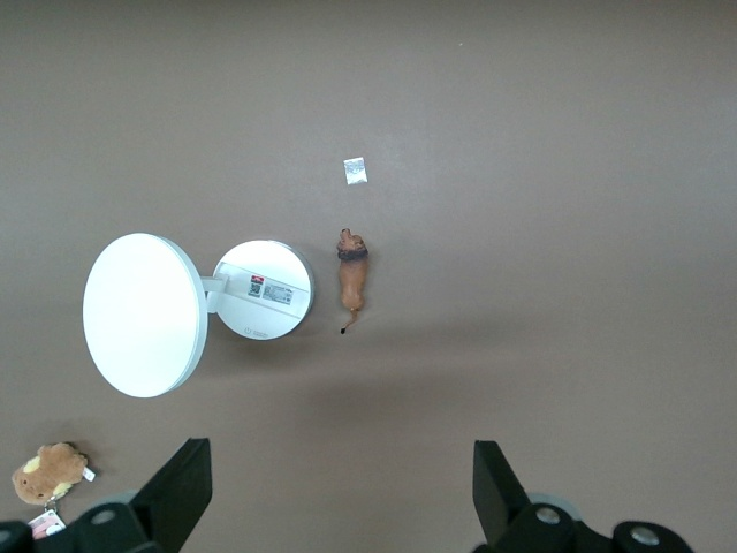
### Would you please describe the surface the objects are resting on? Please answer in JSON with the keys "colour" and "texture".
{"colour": "greyish brown", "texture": "plain and smooth"}

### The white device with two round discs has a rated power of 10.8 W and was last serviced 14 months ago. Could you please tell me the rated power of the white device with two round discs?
10.8 W

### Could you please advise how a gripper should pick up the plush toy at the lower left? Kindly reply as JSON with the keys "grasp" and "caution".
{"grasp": "close gently around the soft body", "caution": "avoid catching the attached tags"}

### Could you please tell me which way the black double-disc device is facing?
The device with two round discs is actually white, not black.

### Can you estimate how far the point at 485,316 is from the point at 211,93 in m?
About 0.427 meters.

